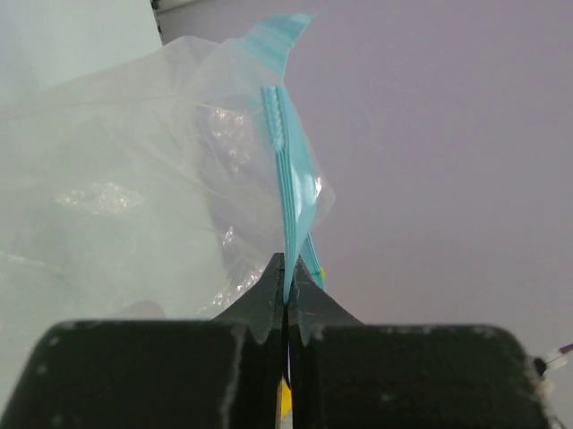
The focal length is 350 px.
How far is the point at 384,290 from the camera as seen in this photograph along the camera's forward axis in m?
0.60

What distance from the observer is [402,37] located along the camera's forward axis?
471 millimetres

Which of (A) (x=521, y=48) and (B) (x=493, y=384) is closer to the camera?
(B) (x=493, y=384)

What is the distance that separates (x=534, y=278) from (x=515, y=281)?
29 mm

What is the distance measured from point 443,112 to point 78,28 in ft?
1.47

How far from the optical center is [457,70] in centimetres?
47.7

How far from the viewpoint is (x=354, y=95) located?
0.50m

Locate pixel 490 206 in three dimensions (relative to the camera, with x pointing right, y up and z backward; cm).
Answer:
(31.1, 1.1, -53.2)

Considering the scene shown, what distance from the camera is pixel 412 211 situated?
1.798ft

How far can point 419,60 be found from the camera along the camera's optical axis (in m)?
0.48

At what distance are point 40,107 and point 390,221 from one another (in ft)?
1.54

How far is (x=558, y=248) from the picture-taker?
0.54 metres

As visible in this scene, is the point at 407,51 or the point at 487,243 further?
the point at 487,243

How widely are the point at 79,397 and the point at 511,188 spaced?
0.61m

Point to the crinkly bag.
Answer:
[117, 215]

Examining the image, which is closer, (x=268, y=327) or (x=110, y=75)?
(x=268, y=327)

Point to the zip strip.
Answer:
[288,191]

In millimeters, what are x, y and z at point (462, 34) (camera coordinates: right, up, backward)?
(233, 241, -462)

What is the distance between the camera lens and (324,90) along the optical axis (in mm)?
506
